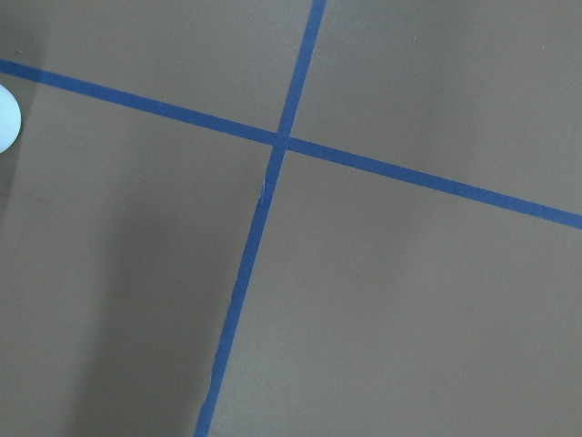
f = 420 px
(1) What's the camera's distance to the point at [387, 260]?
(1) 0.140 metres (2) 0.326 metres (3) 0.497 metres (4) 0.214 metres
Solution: 2
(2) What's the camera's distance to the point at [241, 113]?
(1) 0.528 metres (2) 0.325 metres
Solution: 2
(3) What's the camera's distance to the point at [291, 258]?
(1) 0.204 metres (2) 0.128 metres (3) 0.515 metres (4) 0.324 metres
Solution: 4
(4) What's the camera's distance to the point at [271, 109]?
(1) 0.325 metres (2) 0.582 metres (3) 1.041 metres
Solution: 1
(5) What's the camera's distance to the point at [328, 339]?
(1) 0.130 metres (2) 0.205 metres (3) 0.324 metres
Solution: 3
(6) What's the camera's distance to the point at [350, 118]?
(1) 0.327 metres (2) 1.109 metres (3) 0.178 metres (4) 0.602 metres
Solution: 1
